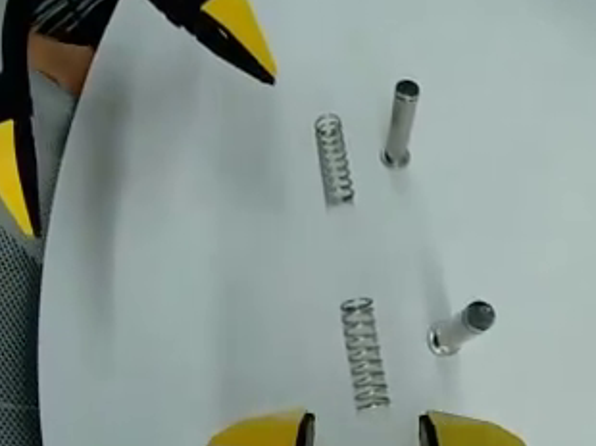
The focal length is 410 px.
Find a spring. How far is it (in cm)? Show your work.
Location: (362, 346)
Edges: (355, 301), (373, 407)
Size in pixels = sqrt((373 - 355)**2 + (407 - 301)**2) = 108 px
Real size ~ 5.3 cm
Distance = focal length * real size / size in pixels = 410 * 5.3 / 108 = 20.1 cm
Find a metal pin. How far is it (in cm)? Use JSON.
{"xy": [397, 156], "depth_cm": 22.8}
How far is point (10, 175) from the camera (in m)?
0.112
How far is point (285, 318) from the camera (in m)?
0.198
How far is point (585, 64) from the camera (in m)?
0.290
